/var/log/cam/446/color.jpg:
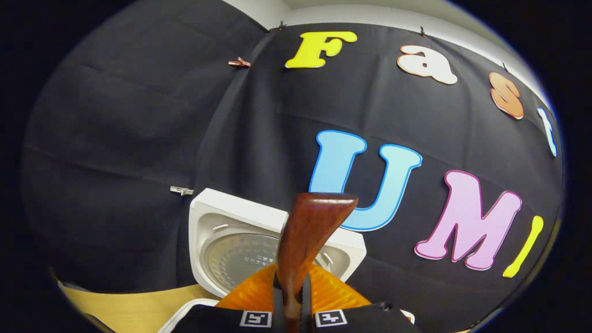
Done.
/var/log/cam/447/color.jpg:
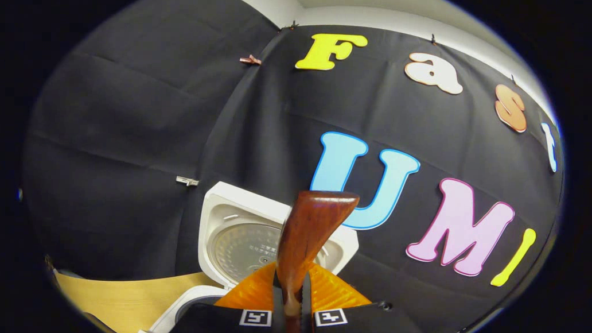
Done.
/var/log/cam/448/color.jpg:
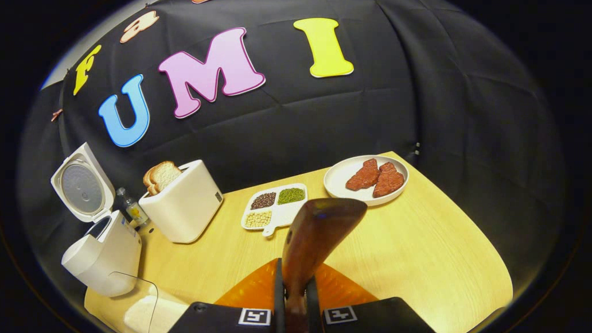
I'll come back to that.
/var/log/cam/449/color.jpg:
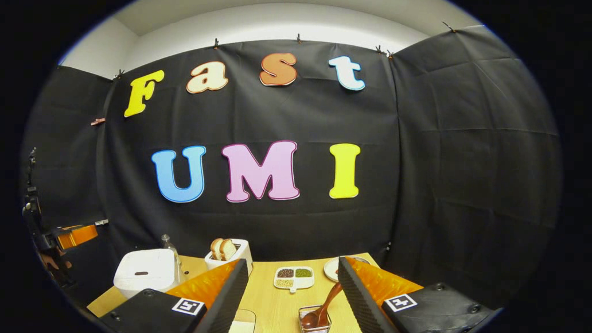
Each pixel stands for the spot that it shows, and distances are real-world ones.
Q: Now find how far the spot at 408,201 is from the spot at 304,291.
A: 72.2 centimeters.
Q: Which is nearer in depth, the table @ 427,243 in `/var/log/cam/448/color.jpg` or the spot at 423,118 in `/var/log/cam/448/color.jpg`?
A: The table @ 427,243 in `/var/log/cam/448/color.jpg`.
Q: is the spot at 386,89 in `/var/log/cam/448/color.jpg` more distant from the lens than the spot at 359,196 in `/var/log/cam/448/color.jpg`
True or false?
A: True.
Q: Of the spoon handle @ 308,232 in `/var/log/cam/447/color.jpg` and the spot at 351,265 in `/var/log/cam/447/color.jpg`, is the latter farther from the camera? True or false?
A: True.
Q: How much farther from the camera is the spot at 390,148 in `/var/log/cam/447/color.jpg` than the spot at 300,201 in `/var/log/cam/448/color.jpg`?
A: 13.2 centimeters.
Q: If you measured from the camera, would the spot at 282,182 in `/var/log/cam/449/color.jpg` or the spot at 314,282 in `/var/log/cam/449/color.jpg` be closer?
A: The spot at 314,282 in `/var/log/cam/449/color.jpg`.
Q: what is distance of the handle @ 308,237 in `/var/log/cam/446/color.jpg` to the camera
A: 8.1 centimeters.
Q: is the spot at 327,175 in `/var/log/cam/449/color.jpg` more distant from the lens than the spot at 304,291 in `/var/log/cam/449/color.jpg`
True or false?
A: True.
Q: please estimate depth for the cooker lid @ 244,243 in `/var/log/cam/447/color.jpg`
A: 25.4 centimeters.
